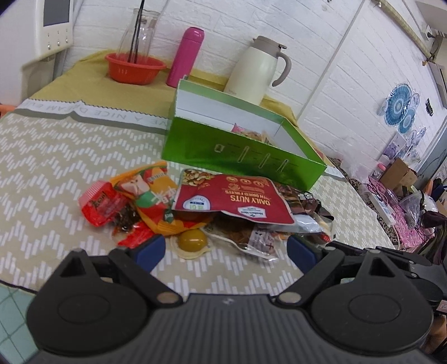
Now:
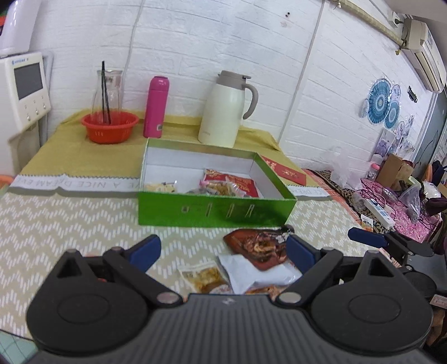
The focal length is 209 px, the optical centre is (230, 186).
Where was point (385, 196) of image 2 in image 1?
[387, 196]
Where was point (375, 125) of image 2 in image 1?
[389, 126]
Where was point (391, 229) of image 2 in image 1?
[392, 227]
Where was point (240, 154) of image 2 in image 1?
[269, 116]
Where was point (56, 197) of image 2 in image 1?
[67, 120]
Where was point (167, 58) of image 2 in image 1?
[205, 14]
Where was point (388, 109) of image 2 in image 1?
[404, 114]
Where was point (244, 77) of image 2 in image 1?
[279, 46]
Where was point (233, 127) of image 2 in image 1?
[260, 92]
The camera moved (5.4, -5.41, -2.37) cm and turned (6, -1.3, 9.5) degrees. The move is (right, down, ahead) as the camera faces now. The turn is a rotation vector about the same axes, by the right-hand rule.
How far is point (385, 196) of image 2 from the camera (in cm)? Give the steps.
Match in image 1: (387, 196)
Lens distortion: too large to triangulate
Depth ≈ 100.4 cm
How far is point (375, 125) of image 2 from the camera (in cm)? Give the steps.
Match in image 1: (389, 126)
Lens distortion: too large to triangulate
Depth ≈ 106.8 cm
